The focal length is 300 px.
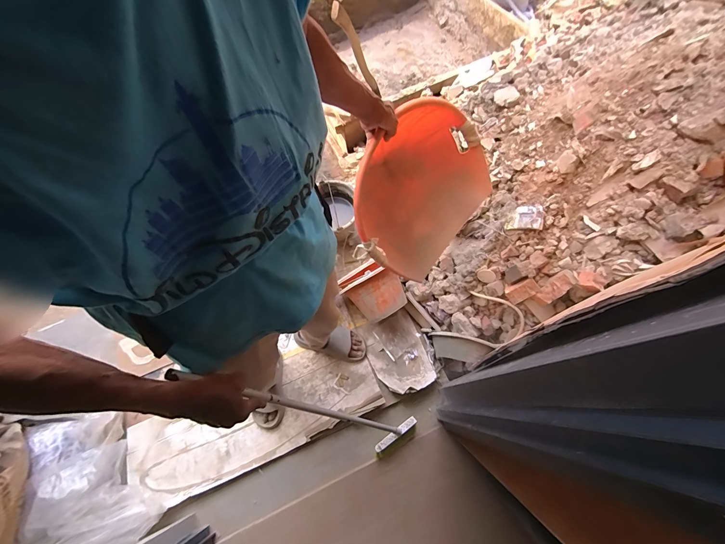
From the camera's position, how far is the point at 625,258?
36.15 inches

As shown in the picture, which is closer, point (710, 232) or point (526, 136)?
point (710, 232)

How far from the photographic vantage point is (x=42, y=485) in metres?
0.871

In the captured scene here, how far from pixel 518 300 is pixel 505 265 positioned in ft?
0.430

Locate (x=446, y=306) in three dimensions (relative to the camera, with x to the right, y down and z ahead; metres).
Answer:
(0.320, 0.130, 1.154)

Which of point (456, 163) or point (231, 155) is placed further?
point (456, 163)

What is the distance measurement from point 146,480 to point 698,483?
1366 mm

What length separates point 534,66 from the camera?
50.01 inches

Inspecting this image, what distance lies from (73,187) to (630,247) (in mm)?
1205

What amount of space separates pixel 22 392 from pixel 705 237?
134.9 cm

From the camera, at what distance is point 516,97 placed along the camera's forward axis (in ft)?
3.634

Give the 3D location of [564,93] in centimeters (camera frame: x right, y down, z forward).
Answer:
(67.9, -59.8, 102.2)

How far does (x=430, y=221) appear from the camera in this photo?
0.926m

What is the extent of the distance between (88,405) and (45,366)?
0.062 metres

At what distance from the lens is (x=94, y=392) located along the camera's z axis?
339mm

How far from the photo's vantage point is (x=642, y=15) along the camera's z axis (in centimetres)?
124.5

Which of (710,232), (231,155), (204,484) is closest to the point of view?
(231,155)

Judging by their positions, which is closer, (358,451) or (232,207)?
(232,207)

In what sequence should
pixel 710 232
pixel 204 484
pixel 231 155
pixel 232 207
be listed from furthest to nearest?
pixel 204 484 → pixel 710 232 → pixel 232 207 → pixel 231 155

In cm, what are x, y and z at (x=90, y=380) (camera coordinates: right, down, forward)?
(-30.3, 12.1, 33.9)

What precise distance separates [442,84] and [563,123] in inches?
27.58

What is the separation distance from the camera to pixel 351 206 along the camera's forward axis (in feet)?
4.261

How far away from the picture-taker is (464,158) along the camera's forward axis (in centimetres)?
88.1
